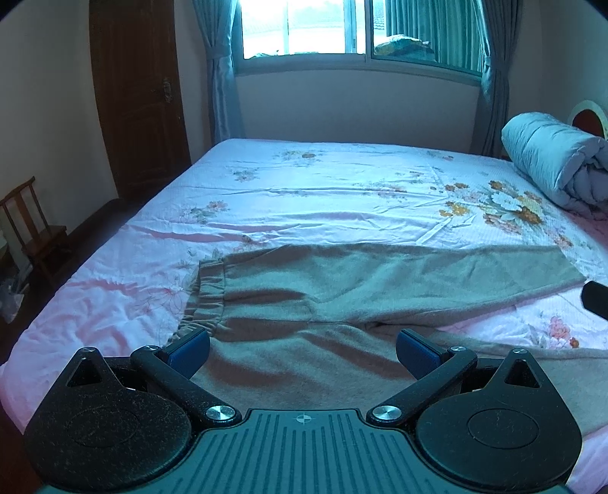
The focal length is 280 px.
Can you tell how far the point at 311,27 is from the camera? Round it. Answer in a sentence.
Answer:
It's 52 inches away.
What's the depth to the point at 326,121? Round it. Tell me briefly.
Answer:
60 inches, roughly.
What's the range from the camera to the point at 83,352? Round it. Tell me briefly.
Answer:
Close to 3 inches.
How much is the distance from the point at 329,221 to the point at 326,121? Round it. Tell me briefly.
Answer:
Close to 45 inches.
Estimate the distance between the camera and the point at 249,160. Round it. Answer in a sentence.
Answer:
It's roughly 41 inches from the lens.
